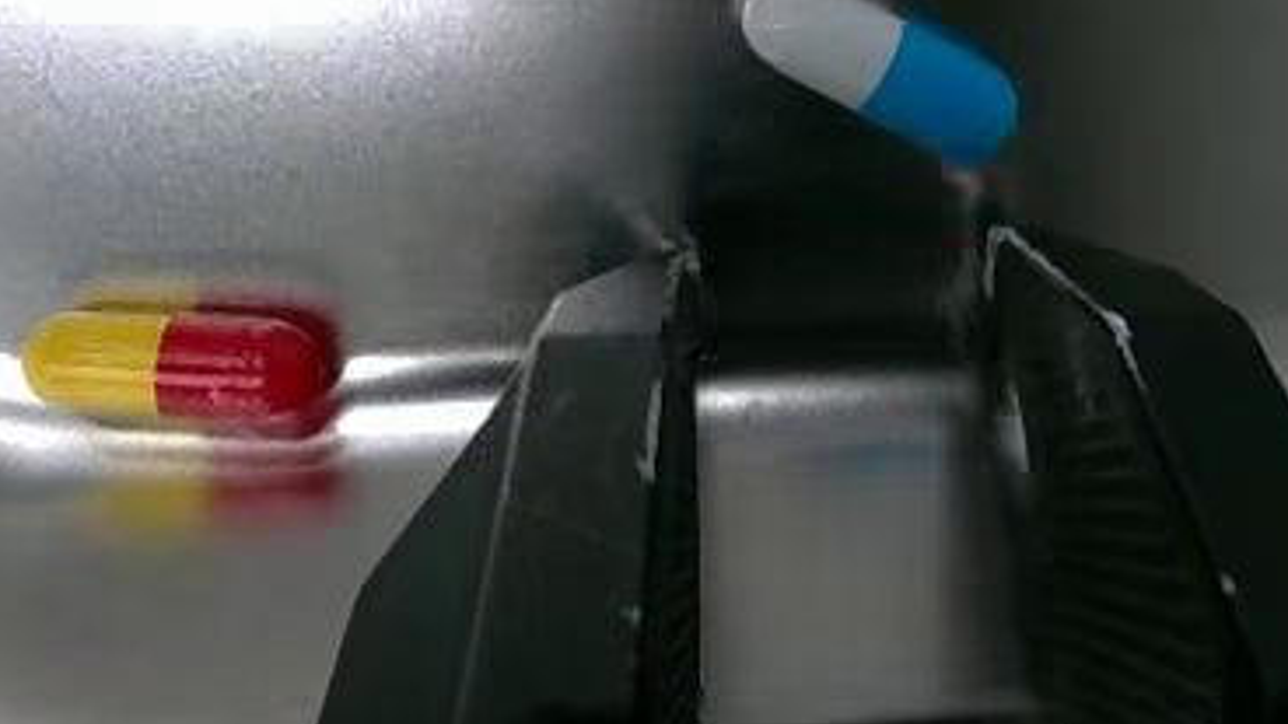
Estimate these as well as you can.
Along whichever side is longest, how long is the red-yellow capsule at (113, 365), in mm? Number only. 21
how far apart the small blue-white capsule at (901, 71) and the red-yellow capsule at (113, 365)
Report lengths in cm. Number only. 6.0
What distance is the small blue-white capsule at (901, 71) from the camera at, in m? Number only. 0.097
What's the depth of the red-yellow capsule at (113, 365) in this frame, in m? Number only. 0.097
